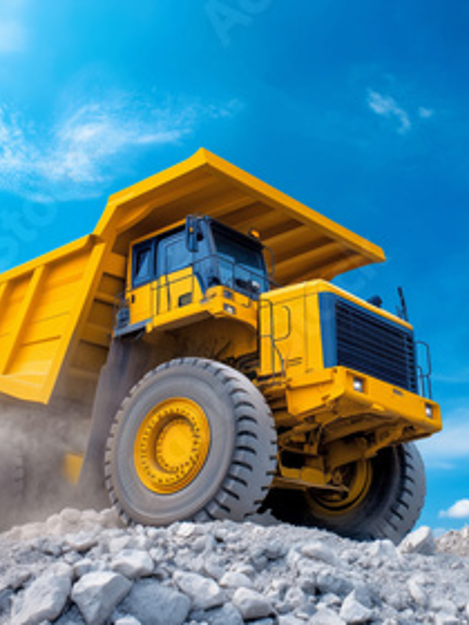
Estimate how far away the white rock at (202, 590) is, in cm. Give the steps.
Edges: (180, 570), (211, 607)
Actual size ≈ 27.0 cm
Size in pixels = √((211 − 180)² + (607 − 570)²) = 48 px
Focal length ≈ 810 px
Depth = focal length × actual size ÷ size in pixels = 810 × 27.0 ÷ 48 = 455.6 cm
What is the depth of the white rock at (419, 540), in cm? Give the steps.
Edges: (398, 546), (436, 546)
Actual size ≈ 29.6 cm
Size in pixels = 436 − 398 = 38 px
Depth = focal length × actual size ÷ size in pixels = 810 × 29.6 ÷ 38 = 630.9 cm
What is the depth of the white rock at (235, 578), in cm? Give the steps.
Edges: (219, 580), (252, 582)
Actual size ≈ 19.7 cm
Size in pixels = √((252 − 219)² + (582 − 580)²) = 33 px
Depth = focal length × actual size ÷ size in pixels = 810 × 19.7 ÷ 33 = 483.5 cm
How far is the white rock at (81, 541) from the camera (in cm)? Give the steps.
Edges: (65, 541), (98, 541)
Actual size ≈ 22.2 cm
Size in pixels = 98 − 65 = 33 px
Depth = focal length × actual size ÷ size in pixels = 810 × 22.2 ÷ 33 = 544.9 cm
